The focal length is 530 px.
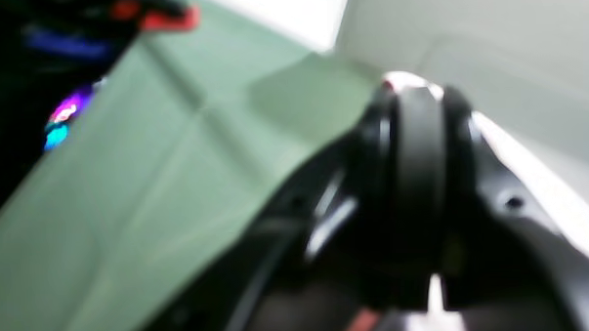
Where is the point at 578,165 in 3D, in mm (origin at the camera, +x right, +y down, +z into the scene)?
(360, 1, 620)

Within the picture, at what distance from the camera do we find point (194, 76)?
24.45 inches

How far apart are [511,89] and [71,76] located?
520 mm

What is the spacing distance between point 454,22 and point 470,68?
62 millimetres

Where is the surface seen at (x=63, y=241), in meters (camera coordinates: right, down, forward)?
(-0.190, 0.064, 0.503)

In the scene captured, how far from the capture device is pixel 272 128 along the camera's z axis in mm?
593

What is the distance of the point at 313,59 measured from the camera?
2.158ft

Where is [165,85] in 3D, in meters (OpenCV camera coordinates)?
(-0.133, -0.087, 0.609)

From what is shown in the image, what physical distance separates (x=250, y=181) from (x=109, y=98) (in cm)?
17.1

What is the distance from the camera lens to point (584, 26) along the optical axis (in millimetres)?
487

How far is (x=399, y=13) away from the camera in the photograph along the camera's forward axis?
0.573 m

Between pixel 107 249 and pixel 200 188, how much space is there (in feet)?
0.312

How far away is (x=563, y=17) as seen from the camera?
48.9 cm

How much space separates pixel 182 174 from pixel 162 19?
0.619ft

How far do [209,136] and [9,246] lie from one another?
0.635ft

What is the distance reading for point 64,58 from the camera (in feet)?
2.264

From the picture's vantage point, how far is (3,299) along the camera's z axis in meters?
0.473

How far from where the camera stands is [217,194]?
0.543 m
